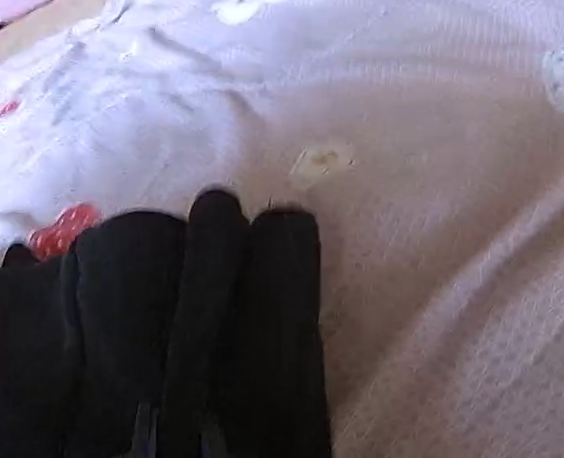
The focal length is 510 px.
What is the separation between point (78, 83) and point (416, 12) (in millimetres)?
295

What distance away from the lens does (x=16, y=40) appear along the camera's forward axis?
78.1 centimetres

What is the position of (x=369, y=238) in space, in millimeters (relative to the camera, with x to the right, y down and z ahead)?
(34, 3, 194)

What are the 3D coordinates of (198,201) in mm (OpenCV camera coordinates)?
(-26, -9, 159)

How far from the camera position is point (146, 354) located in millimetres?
130

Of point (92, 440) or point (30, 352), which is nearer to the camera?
point (92, 440)

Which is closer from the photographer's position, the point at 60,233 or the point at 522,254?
the point at 522,254

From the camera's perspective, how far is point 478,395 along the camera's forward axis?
0.142 metres

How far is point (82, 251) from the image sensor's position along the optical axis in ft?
0.563

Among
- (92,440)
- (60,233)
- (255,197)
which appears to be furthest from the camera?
(60,233)

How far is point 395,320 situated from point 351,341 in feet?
0.054

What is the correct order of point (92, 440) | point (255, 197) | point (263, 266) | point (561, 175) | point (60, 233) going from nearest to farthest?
point (92, 440) → point (263, 266) → point (561, 175) → point (255, 197) → point (60, 233)

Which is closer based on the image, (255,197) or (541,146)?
(541,146)

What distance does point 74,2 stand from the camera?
785 mm

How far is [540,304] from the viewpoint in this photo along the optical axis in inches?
5.94

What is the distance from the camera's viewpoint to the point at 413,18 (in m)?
0.288

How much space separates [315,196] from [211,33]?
21.8 cm

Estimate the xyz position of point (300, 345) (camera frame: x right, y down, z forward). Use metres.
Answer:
(0.005, 0.031, 0.132)

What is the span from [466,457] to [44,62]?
1.812 feet

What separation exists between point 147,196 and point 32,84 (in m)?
0.303

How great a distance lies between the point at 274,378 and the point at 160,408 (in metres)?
0.029

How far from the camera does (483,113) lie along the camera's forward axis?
0.220 metres

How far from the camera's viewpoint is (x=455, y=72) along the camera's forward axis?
246 millimetres
